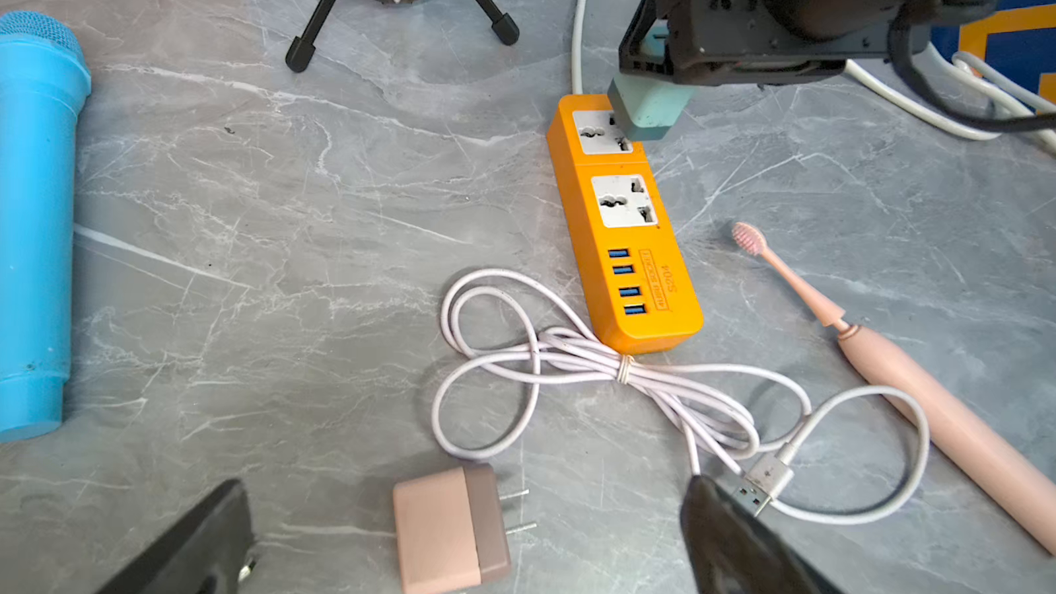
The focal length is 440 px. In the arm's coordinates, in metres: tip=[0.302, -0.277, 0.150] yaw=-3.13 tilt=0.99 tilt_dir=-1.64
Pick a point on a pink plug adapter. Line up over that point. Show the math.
Pink plug adapter: pixel (445, 540)
Spot straight below the gripper: (438, 509)
Error right in the image ≈ 0.003 m
Error up in the image ≈ -0.010 m
Image right, in the arm's axes = (cos(yaw), sin(yaw)) = (cos(-3.13), sin(-3.13)) = (-1.000, -0.012)
Image up, in the arm's axes = (-sin(yaw), cos(yaw)) = (0.012, -1.000)
Move = error right × image right + error up × image up = 0.003 × (-1.000, -0.012) + (-0.010) × (0.012, -1.000) = (-0.003, 0.010) m
Goal = tip + move = (0.302, -0.277) + (-0.003, 0.010) = (0.299, -0.267) m
Distance to move = √((-0.003)² + 0.010²) = 0.010 m
Lined up to begin with (within 0.02 m)? 0.010 < 0.02, so yes
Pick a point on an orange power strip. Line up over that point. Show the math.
Orange power strip: pixel (623, 272)
Spot straight below the gripper: (438, 509)
Error right in the image ≈ 0.098 m
Error up in the image ≈ 0.108 m
Image right, in the arm's axes = (cos(yaw), sin(yaw)) = (cos(-3.13), sin(-3.13)) = (-1.000, -0.012)
Image up, in the arm's axes = (-sin(yaw), cos(yaw)) = (0.012, -1.000)
Move = error right × image right + error up × image up = 0.098 × (-1.000, -0.012) + 0.108 × (0.012, -1.000) = (-0.097, -0.109) m
Goal = tip + move = (0.302, -0.277) + (-0.097, -0.109) = (0.205, -0.386) m
Distance to move = √((-0.097)² + (-0.109)²) = 0.146 m
Lined up to begin with (within 0.02 m)? 0.146 ≥ 0.02, so no
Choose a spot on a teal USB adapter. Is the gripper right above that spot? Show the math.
Teal USB adapter: pixel (648, 104)
Spot straight below the gripper: (438, 509)
Error right in the image ≈ 0.104 m
Error up in the image ≈ 0.180 m
Image right, in the arm's axes = (cos(yaw), sin(yaw)) = (cos(-3.13), sin(-3.13)) = (-1.000, -0.012)
Image up, in the arm's axes = (-sin(yaw), cos(yaw)) = (0.012, -1.000)
Move = error right × image right + error up × image up = 0.104 × (-1.000, -0.012) + 0.180 × (0.012, -1.000) = (-0.102, -0.181) m
Goal = tip + move = (0.302, -0.277) + (-0.102, -0.181) = (0.200, -0.458) m
Distance to move = √((-0.102)² + (-0.181)²) = 0.208 m
Lined up (within 0.02 m)? 0.208 ≥ 0.02, so no
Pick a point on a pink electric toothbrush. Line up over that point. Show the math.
Pink electric toothbrush: pixel (947, 423)
Spot straight below the gripper: (438, 509)
Error right in the image ≈ 0.271 m
Error up in the image ≈ 0.039 m
Image right, in the arm's axes = (cos(yaw), sin(yaw)) = (cos(-3.13), sin(-3.13)) = (-1.000, -0.012)
Image up, in the arm's axes = (-sin(yaw), cos(yaw)) = (0.012, -1.000)
Move = error right × image right + error up × image up = 0.271 × (-1.000, -0.012) + 0.039 × (0.012, -1.000) = (-0.271, -0.042) m
Goal = tip + move = (0.302, -0.277) + (-0.271, -0.042) = (0.031, -0.319) m
Distance to move = √((-0.271)² + (-0.042)²) = 0.274 m
Lined up to begin with (within 0.02 m)? 0.274 ≥ 0.02, so no
